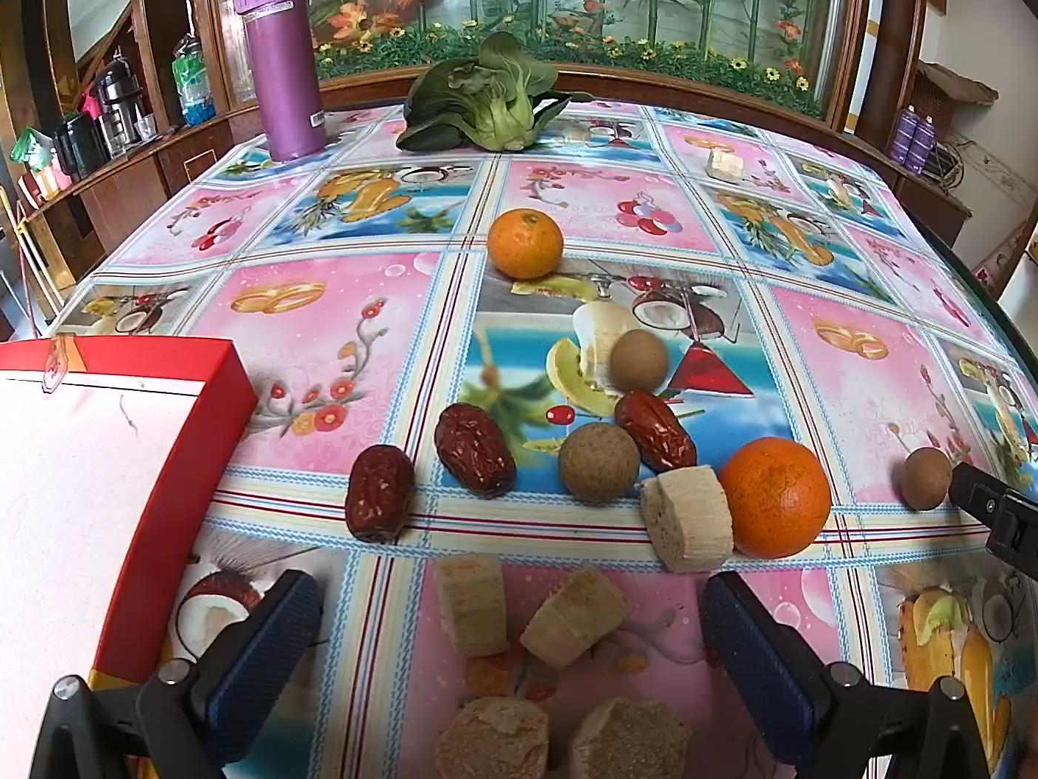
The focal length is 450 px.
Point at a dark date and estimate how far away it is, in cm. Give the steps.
Pixel: (470, 444)
Endpoints: (450, 405), (495, 495)
Apparent span = sqrt((495 - 450)**2 + (495 - 405)**2) = 101 px
Real span ~ 3.0 cm
Depth = focal length * real span / apparent span = 450 * 3.0 / 101 = 13.4 cm
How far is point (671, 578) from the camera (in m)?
0.114
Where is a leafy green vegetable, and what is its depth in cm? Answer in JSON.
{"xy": [483, 101], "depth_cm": 26.3}
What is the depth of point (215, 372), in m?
0.121
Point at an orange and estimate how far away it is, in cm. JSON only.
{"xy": [773, 480], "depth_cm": 10.0}
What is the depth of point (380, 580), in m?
0.114
